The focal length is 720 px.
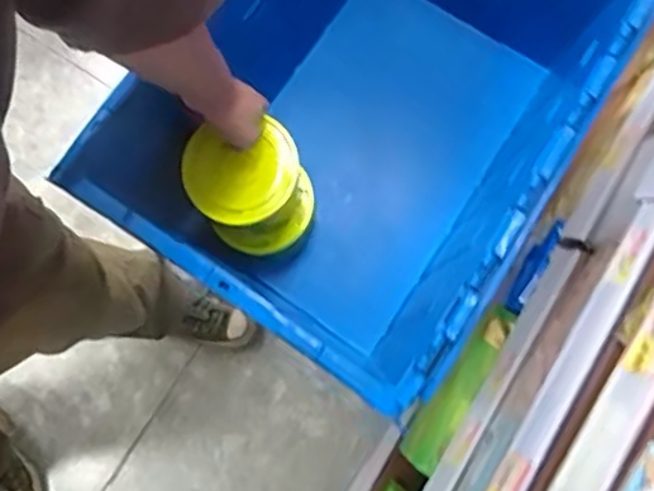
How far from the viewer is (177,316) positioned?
4.876 ft

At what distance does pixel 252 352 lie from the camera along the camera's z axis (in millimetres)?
1543

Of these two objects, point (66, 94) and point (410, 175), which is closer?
point (410, 175)

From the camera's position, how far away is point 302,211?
96.4 centimetres

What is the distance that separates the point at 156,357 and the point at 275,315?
3.058 feet

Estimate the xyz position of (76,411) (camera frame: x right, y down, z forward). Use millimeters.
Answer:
(-518, 337, 1544)

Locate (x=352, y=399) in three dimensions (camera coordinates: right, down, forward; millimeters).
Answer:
(51, 299, 1481)

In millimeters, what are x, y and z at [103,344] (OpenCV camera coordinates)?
(-475, 204, 1563)

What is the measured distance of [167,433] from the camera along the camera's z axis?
153.9cm

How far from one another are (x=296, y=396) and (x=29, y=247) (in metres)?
0.933

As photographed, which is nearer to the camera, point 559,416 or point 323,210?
point 559,416

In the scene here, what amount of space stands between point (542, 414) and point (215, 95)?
445mm

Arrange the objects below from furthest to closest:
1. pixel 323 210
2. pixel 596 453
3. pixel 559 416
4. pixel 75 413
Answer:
1. pixel 75 413
2. pixel 323 210
3. pixel 559 416
4. pixel 596 453

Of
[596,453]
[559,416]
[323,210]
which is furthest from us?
[323,210]

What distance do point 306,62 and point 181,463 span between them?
87.2 cm

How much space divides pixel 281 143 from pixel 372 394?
32.5cm

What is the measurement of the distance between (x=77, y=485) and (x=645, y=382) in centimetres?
129.1

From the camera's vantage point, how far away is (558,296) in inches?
40.74

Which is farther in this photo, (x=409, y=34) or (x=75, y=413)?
(x=75, y=413)

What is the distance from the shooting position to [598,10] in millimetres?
853

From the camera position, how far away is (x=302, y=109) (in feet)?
3.716

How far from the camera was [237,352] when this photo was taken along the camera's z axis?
60.82 inches

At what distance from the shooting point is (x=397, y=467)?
1.366 m
